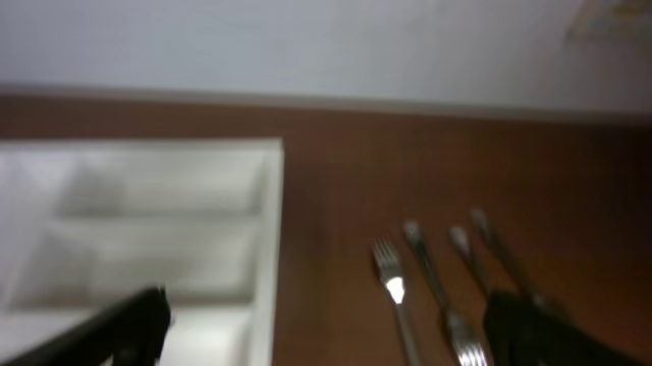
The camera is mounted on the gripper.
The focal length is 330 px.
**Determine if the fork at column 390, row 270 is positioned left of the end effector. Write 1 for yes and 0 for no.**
0

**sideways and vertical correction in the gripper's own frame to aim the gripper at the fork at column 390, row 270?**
7.9 centimeters right, then 18.8 centimeters down

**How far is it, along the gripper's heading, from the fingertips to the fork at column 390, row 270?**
24.1 centimeters

